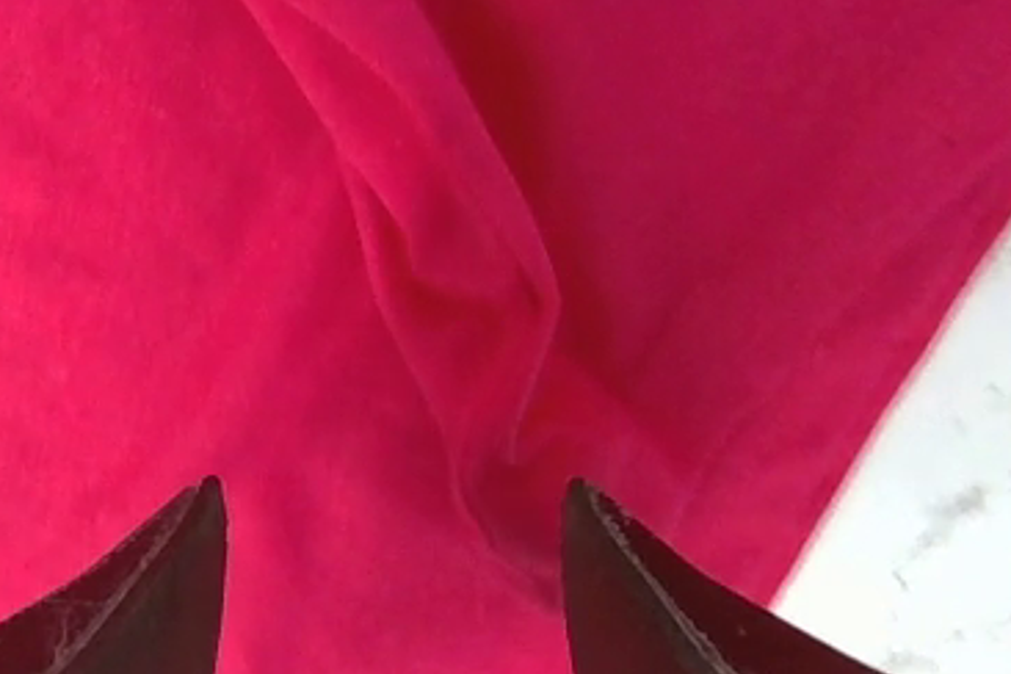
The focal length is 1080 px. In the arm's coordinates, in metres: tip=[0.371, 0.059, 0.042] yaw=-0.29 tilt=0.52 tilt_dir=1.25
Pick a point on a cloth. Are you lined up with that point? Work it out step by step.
Cloth: pixel (396, 117)
Spot straight below the gripper: (390, 426)
Offset right in the picture ≈ 0.001 m
Offset up in the picture ≈ 0.052 m
Picture right, in the arm's axes = (cos(yaw), sin(yaw)) = (cos(-0.29), sin(-0.29)) = (0.958, -0.286)
Picture up, in the arm's axes = (-sin(yaw), cos(yaw)) = (0.286, 0.958)
Move = offset right × picture right + offset up × picture up = 0.001 × (0.958, -0.286) + 0.052 × (0.286, 0.958) = (0.016, 0.050) m
New position = tip + move = (0.371, 0.059) + (0.016, 0.050) = (0.387, 0.109) m
Distance to move = √(0.016² + 0.050²) = 0.052 m
Lined up (within 0.02 m)? 0.052 ≥ 0.02, so no
